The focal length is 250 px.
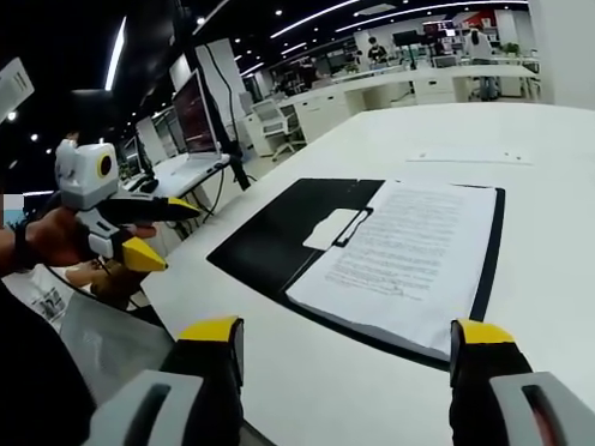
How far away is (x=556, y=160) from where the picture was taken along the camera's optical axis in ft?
1.00

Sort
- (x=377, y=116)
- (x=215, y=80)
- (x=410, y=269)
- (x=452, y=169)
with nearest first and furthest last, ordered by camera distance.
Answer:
(x=410, y=269)
(x=452, y=169)
(x=377, y=116)
(x=215, y=80)

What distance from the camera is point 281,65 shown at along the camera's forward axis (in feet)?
15.88

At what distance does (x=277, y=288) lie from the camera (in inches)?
14.00

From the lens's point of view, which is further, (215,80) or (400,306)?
(215,80)

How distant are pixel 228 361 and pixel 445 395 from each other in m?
0.20

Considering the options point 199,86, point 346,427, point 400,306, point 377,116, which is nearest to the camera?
point 346,427

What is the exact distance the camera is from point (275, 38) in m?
4.58

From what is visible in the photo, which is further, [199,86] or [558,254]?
[199,86]

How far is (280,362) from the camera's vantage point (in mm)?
253

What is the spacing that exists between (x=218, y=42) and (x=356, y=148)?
492.5cm

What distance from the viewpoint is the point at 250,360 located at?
0.27 m

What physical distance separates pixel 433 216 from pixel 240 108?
4.28 m

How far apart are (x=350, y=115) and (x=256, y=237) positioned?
2.40 m

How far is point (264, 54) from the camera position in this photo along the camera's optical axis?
4.78 meters

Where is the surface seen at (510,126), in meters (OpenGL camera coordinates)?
(0.595, 0.280, -0.494)

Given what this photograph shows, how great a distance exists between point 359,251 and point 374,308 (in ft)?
0.34

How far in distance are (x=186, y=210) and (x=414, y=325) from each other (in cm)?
29.7

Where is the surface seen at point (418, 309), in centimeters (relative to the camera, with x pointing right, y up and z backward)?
(11.9, -9.0, -22.5)

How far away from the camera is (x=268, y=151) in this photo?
361.4 cm

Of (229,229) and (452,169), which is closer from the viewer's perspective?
(452,169)

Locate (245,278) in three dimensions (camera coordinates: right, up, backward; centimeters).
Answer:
(-8.7, -9.0, -40.2)

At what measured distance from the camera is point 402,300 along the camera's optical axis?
0.24 metres
